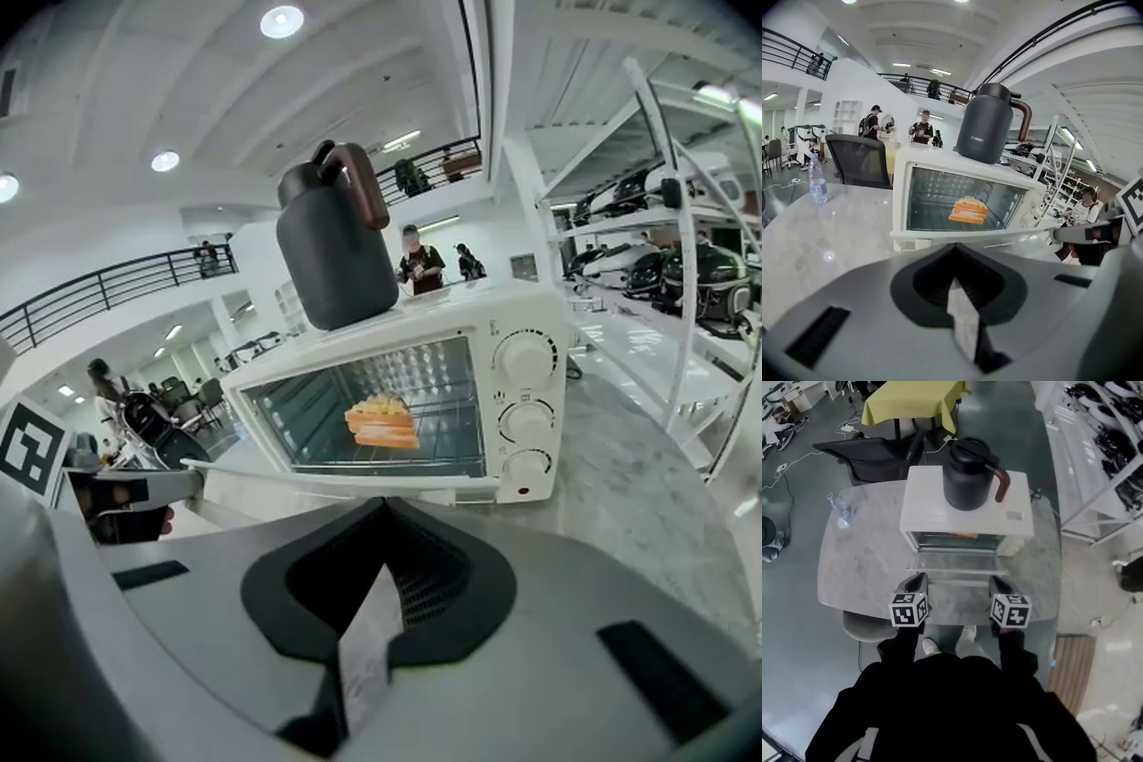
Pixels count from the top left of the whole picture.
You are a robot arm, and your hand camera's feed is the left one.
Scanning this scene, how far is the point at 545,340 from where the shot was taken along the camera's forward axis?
0.150 m

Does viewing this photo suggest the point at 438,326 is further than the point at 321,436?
No

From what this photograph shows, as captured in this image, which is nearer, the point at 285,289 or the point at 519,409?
the point at 519,409

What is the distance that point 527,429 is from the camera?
0.610 ft

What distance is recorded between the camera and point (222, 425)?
136.70 inches

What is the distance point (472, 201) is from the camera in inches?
138.36

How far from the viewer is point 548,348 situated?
151 mm

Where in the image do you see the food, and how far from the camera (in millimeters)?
(384, 423), 303 millimeters

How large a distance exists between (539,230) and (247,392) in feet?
9.578

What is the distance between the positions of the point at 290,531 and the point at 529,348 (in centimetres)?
18.6

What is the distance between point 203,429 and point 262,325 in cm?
253.0

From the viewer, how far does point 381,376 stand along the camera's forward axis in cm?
50.2

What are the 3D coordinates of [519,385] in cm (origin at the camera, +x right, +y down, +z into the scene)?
(11.9, 0.4, 17.2)

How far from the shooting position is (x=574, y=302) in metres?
2.085

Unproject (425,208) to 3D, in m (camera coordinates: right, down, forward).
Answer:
(0.900, -3.507, 3.876)

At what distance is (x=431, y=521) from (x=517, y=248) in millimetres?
5422

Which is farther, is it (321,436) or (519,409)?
(321,436)

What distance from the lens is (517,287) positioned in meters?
0.172
